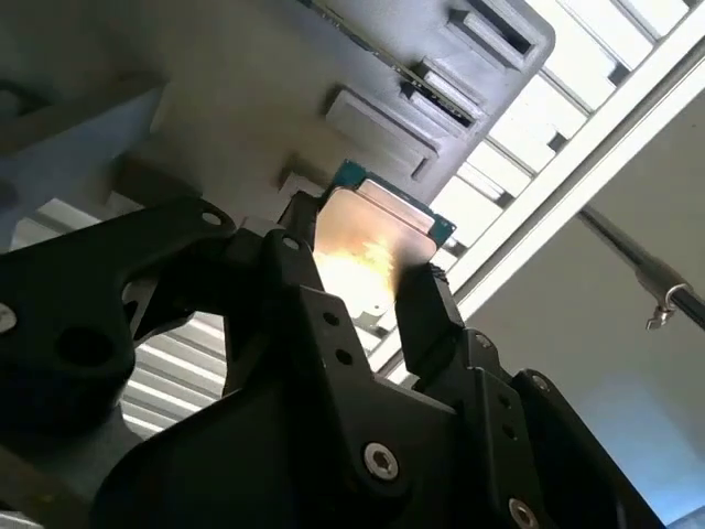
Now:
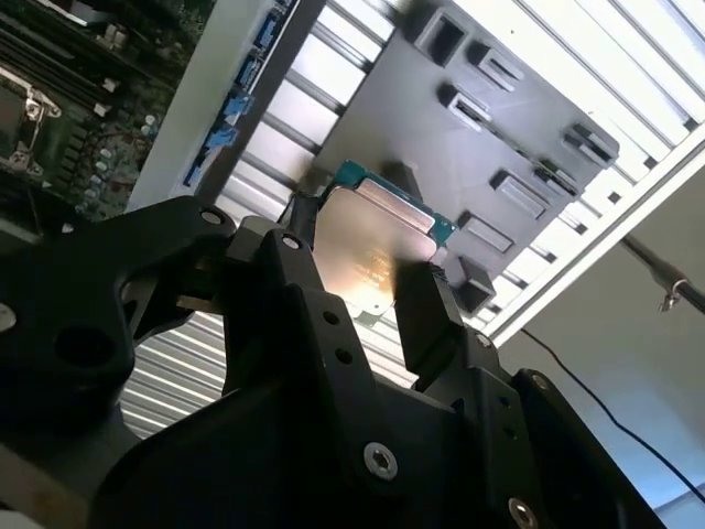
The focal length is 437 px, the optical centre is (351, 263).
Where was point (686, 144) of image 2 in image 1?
[685, 35]
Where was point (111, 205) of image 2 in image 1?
out of view
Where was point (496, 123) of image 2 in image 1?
out of view
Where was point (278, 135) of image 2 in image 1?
out of view
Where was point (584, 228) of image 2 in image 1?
[509, 198]
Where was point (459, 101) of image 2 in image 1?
out of view
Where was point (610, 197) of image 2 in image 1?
[551, 143]
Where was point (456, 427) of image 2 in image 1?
on the gripper
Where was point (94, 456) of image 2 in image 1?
on the gripper
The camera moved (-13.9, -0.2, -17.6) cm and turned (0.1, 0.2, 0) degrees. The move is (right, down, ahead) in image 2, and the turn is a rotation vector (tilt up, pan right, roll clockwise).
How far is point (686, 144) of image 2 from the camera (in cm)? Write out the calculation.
Match in image 1: (685, 35)
Lens distortion: small
With the camera's turn undone = (685, 35) rotated by (-0.1, -0.2, 0) degrees = (682, 37)
Parallax in y = 37 - 144 = -107 px
Pixels from centre = 37 - 263 = -226 px
Depth = (focal length * move down - pixels from centre * move ahead) / parallax = (437 * (-0.2) - (-226) * (-17.6)) / (-107) = (-87.4 - 3977.6) / (-107) = -4065 / (-107) = 38.0 cm
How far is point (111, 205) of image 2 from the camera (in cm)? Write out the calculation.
Match in image 1: out of view, so can't triangulate
Estimated depth ~ 37.4 cm
